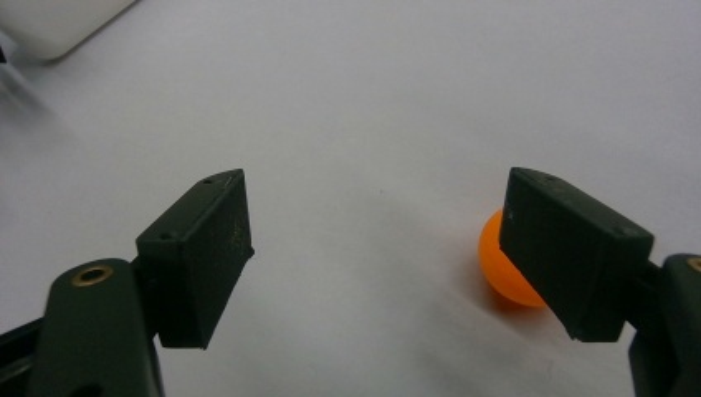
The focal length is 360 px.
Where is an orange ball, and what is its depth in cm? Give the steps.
Pixel: (505, 277)
Edge pixels: (485, 226), (521, 304)
Size in the image = sqrt((521 - 485)**2 + (304 - 226)**2) = 86 px
True size ~ 3.1 cm
Depth = focal length * true size / size in the image = 360 * 3.1 / 86 = 13.0 cm
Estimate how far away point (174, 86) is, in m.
0.260
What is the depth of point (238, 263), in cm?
9.2
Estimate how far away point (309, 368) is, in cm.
14.7
